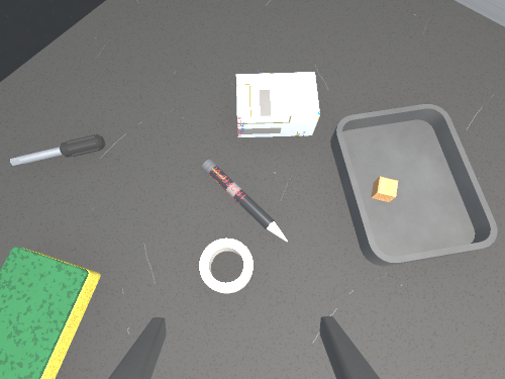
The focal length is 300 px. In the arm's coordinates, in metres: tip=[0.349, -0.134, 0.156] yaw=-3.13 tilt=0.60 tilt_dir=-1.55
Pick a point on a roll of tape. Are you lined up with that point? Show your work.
Roll of tape: at (223, 248)
Where the gripper would land if lowered vertically: (243, 314)
Offset right in the image ≈ -0.018 m
Offset up in the image ≈ 0.059 m
Image right, in the arm's axes = (cos(yaw), sin(yaw)) = (cos(-3.13), sin(-3.13)) = (-1.000, -0.012)
Image up, in the arm's axes = (-sin(yaw), cos(yaw)) = (0.012, -1.000)
Move = offset right * image right + offset up * image up = -0.018 * (-1.000, -0.012) + 0.059 * (0.012, -1.000) = (0.019, -0.059) m
New position = tip + move = (0.349, -0.134) + (0.019, -0.059) = (0.368, -0.193) m
Length of the move = sqrt(0.019^2 + (-0.059)^2) = 0.062 m
Lined up (within 0.02 m)? 0.062 >= 0.02, so no
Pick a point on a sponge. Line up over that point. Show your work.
Sponge: at (22, 329)
Where the gripper would land if lowered vertically: (243, 314)
Offset right in the image ≈ -0.183 m
Offset up in the image ≈ -0.011 m
Image right, in the arm's axes = (cos(yaw), sin(yaw)) = (cos(-3.13), sin(-3.13)) = (-1.000, -0.012)
Image up, in the arm's axes = (-sin(yaw), cos(yaw)) = (0.012, -1.000)
Move = offset right * image right + offset up * image up = -0.183 * (-1.000, -0.012) + (-0.011) * (0.012, -1.000) = (0.183, 0.013) m
New position = tip + move = (0.349, -0.134) + (0.183, 0.013) = (0.532, -0.121) m
Length of the move = sqrt(0.183^2 + 0.013^2) = 0.183 m
Lined up to begin with (within 0.02 m)? 0.183 >= 0.02, so no
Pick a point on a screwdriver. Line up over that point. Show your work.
Screwdriver: at (65, 150)
Where the gripper would land if lowered vertically: (243, 314)
Offset right in the image ≈ -0.185 m
Offset up in the image ≈ 0.163 m
Image right, in the arm's axes = (cos(yaw), sin(yaw)) = (cos(-3.13), sin(-3.13)) = (-1.000, -0.012)
Image up, in the arm's axes = (-sin(yaw), cos(yaw)) = (0.012, -1.000)
Move = offset right * image right + offset up * image up = -0.185 * (-1.000, -0.012) + 0.163 * (0.012, -1.000) = (0.187, -0.161) m
New position = tip + move = (0.349, -0.134) + (0.187, -0.161) = (0.536, -0.295) m
Length of the move = sqrt(0.187^2 + (-0.161)^2) = 0.247 m
Lined up to begin with (within 0.02 m)? 0.247 >= 0.02, so no
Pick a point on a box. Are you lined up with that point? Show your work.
Box: at (277, 104)
Where the gripper would land if lowered vertically: (243, 314)
Offset right in the image ≈ 0.035 m
Offset up in the image ≈ 0.200 m
Image right, in the arm's axes = (cos(yaw), sin(yaw)) = (cos(-3.13), sin(-3.13)) = (-1.000, -0.012)
Image up, in the arm's axes = (-sin(yaw), cos(yaw)) = (0.012, -1.000)
Move = offset right * image right + offset up * image up = 0.035 * (-1.000, -0.012) + 0.200 * (0.012, -1.000) = (-0.033, -0.200) m
New position = tip + move = (0.349, -0.134) + (-0.033, -0.200) = (0.316, -0.334) m
Length of the move = sqrt((-0.033)^2 + (-0.200)^2) = 0.203 m
Lined up (within 0.02 m)? 0.203 >= 0.02, so no
